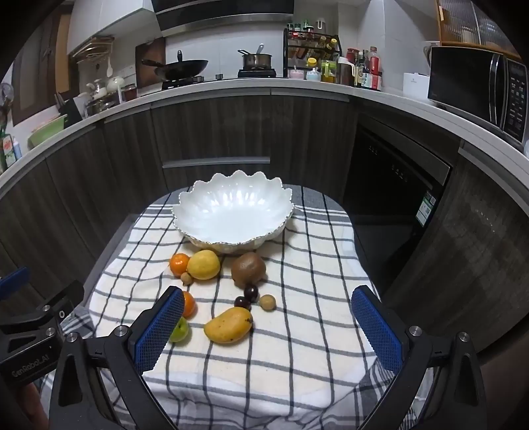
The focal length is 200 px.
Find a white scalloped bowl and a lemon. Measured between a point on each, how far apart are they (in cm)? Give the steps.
White scalloped bowl: pixel (239, 211), depth ≈ 52.9 cm
Lemon: pixel (204, 265), depth ≈ 34.5 cm
Difference in the image plane ≈ 11.5 cm
Depth difference = 52.9 - 34.5 = 18.4 cm
Total distance = √(difference in the image plane² + depth difference²) = √(11.5² + 18.4²) = 21.7 cm
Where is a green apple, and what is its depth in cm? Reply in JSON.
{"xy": [181, 330], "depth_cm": 25.8}
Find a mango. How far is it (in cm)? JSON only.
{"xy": [228, 327], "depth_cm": 26.5}
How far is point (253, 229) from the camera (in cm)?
47.3
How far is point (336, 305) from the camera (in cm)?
32.8
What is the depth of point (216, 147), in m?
0.92
